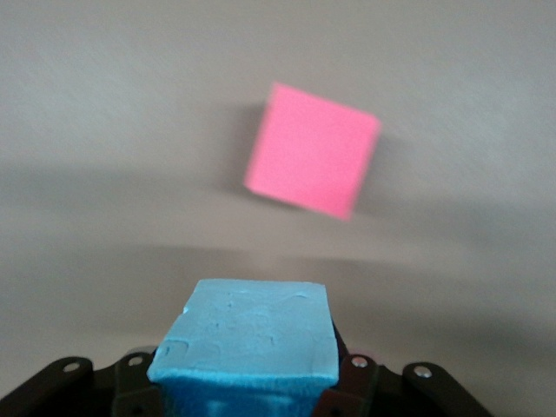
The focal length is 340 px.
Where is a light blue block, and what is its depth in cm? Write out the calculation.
Pixel: (249, 349)
Opposite edges: (158, 347), (336, 347)
Size in the image = 336 - 158 = 178 px
True size ≈ 5.8 cm
Depth = focal length × true size / size in the image = 340 × 5.8 / 178 = 11.1 cm
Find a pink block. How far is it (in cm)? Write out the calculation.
Pixel: (314, 149)
Opposite edges: (259, 135), (365, 171)
Size in the image = √((365 - 259)² + (171 - 135)²) = 112 px
True size ≈ 6.2 cm
Depth = focal length × true size / size in the image = 340 × 6.2 / 112 = 18.8 cm
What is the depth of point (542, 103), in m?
0.238
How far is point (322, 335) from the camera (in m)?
0.117
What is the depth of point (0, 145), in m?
0.244
